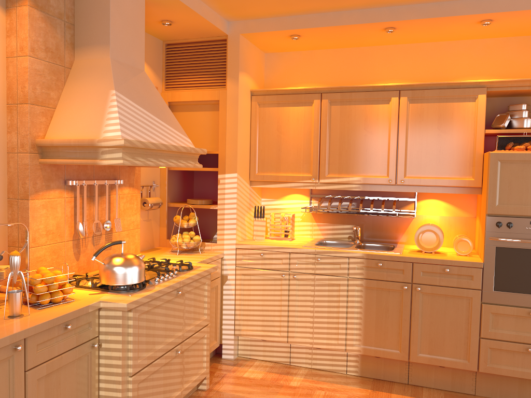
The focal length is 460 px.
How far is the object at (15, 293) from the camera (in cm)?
198.8
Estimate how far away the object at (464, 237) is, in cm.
349.6
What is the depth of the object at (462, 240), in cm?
336.7
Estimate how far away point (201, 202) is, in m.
3.917
